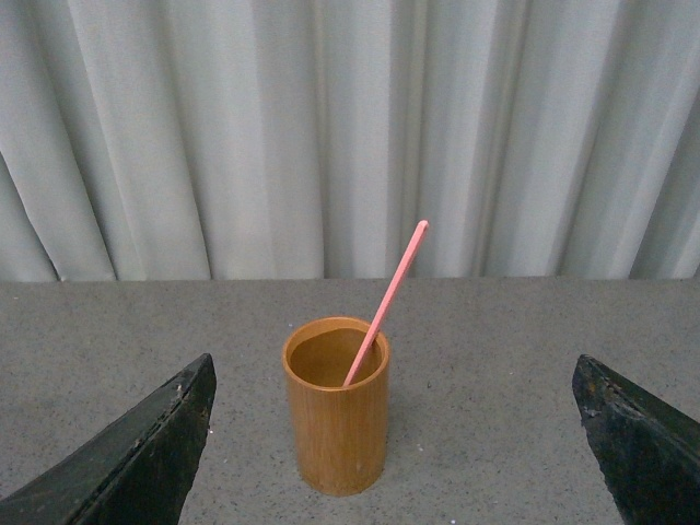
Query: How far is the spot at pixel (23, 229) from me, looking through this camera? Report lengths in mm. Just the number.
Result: 596
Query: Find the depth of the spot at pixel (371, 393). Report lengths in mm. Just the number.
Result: 313
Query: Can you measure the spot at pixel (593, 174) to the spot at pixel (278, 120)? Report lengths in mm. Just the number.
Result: 455
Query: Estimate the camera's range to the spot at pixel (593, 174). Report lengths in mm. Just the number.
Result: 630
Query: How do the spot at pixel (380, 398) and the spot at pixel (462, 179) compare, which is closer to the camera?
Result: spot at pixel (380, 398)
